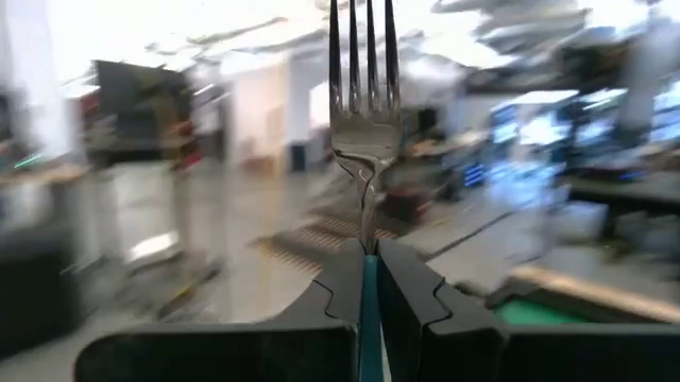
Question: Estimate the distance from the camera to the blue-handled fork located at [364, 133].
A) 0.05m B) 0.24m C) 0.11m
Answer: C

Question: What distance separates the point at [54, 196] from the camera?
A) 1.06m B) 1.92m
Answer: B

Question: Depth to the point at [606, 184], please.
A) 0.97m B) 0.55m
Answer: A

